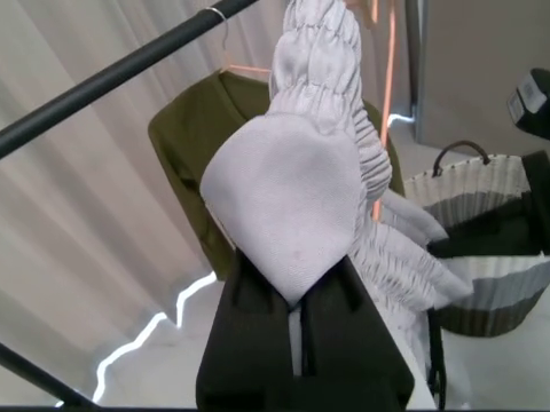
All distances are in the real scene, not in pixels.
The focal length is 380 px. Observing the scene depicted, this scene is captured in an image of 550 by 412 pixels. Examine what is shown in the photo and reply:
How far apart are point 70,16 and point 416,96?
5.025 feet

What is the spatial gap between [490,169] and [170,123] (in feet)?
3.090

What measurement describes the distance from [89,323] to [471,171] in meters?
1.421

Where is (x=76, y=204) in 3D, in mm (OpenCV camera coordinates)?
(-644, -5, 1158)

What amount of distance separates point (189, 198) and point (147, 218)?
69.4cm

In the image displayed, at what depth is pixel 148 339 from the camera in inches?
60.12

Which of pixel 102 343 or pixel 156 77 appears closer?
pixel 156 77

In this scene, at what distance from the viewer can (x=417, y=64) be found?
1770 millimetres

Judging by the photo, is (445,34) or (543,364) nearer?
(543,364)

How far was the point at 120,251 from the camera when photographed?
1330 mm

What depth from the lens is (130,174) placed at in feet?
4.111

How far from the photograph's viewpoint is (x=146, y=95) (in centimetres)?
117.3

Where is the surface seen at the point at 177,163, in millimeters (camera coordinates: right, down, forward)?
(-189, -82, 707)

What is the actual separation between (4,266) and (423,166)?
5.788 ft

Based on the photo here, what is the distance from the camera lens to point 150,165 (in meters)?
1.287

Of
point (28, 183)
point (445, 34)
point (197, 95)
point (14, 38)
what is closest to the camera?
point (197, 95)

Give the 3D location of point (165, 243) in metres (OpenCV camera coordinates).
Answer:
(-0.440, 0.151, 1.467)

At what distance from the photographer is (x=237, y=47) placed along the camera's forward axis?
1.317m

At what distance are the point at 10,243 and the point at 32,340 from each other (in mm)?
395

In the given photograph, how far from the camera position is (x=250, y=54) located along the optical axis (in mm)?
1364

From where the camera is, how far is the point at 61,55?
96.2 centimetres

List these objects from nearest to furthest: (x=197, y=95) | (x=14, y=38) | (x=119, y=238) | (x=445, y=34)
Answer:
(x=197, y=95)
(x=14, y=38)
(x=119, y=238)
(x=445, y=34)

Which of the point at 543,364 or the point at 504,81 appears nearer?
the point at 543,364
